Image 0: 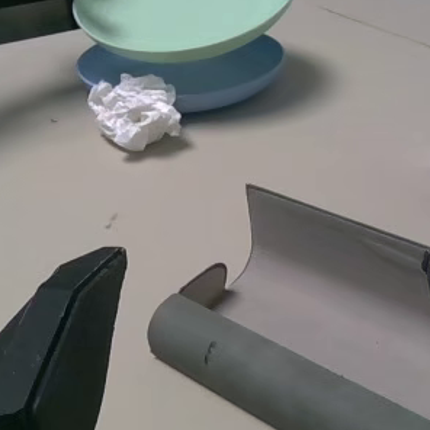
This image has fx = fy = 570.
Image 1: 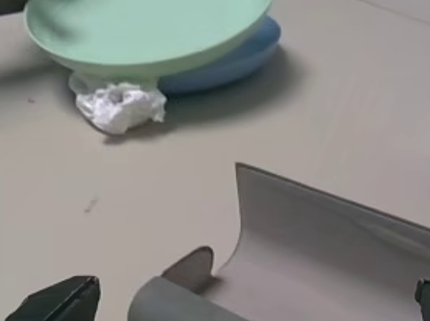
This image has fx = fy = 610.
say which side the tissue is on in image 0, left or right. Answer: left
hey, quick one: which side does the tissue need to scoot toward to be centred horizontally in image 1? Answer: right
